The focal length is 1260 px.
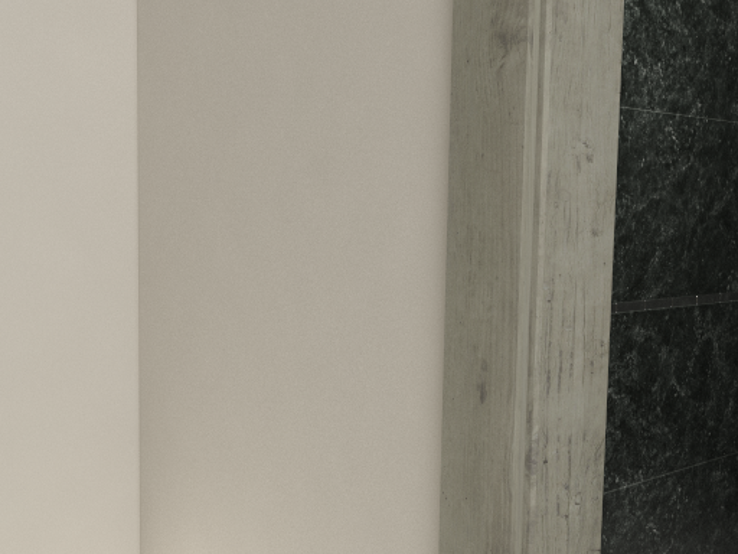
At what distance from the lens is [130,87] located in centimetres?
239

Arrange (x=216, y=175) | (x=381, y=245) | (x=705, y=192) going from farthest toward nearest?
1. (x=705, y=192)
2. (x=216, y=175)
3. (x=381, y=245)

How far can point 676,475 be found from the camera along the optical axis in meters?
3.83

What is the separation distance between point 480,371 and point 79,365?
3.24ft

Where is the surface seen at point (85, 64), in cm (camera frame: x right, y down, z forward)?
(-47, -36, 233)

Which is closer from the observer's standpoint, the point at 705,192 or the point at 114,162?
the point at 114,162

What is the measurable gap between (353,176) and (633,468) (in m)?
2.08

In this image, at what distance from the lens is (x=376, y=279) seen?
1812 millimetres

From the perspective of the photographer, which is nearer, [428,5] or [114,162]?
[428,5]

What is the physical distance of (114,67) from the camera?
7.77 feet

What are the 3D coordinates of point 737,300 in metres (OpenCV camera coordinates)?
(1.20, 0.07, 4.01)

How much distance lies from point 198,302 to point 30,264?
28 centimetres

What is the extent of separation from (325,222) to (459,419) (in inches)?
16.5

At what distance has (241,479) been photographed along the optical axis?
2.15 metres

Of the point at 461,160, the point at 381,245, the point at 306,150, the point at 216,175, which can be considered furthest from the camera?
the point at 216,175

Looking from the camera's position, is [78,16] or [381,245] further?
[78,16]

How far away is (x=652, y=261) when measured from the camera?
11.9ft

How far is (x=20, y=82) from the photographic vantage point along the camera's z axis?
88.6 inches

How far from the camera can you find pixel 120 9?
237 cm

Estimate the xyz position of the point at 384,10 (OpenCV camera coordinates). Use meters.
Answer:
(0.02, -0.36, 1.78)

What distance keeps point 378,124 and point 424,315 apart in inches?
11.0

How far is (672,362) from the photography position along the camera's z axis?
3.75 m

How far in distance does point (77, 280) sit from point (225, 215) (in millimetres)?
344
